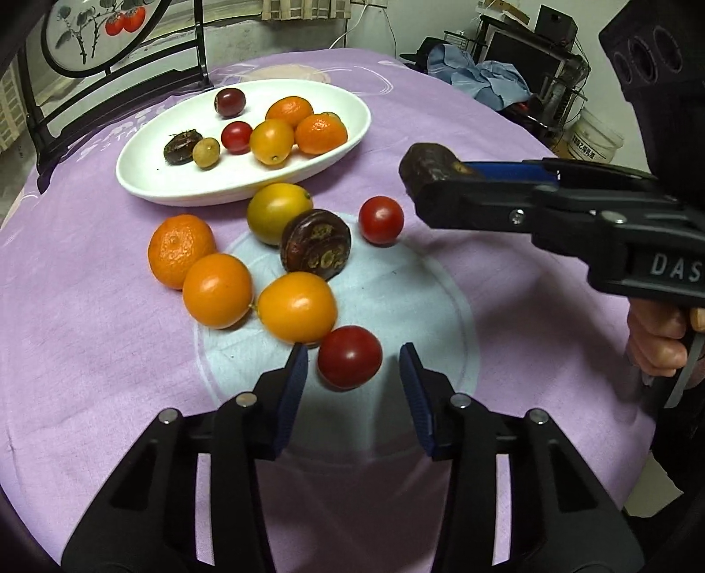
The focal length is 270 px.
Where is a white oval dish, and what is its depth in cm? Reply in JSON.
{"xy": [154, 176], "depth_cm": 18.7}
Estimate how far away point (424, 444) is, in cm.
7.0
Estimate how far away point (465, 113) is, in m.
0.33
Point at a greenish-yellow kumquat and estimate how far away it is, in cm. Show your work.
Position in the image: (275, 211)
Edge pixels: (253, 234), (297, 185)
Size in the image = sqrt((297 - 253)^2 + (234 - 185)^2) = 66 px
True size: about 3.8 cm
Depth = focal length * true size / size in the image = 270 * 3.8 / 66 = 15.5 cm
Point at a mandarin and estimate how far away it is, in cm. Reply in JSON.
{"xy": [180, 250], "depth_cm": 12.5}
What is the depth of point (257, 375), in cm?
12.3
